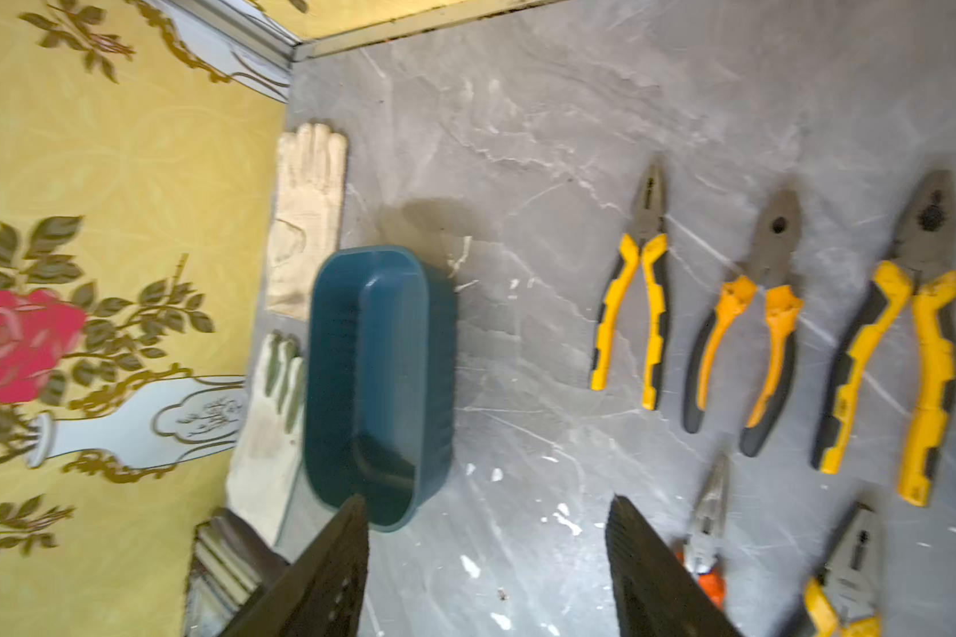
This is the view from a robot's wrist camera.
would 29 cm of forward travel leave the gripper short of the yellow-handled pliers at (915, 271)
nope
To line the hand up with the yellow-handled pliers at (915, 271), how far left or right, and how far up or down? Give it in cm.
right by 24.7 cm / up by 0.3 cm
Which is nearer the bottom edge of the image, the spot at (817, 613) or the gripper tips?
the spot at (817, 613)
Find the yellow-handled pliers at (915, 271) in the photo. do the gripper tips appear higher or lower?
lower
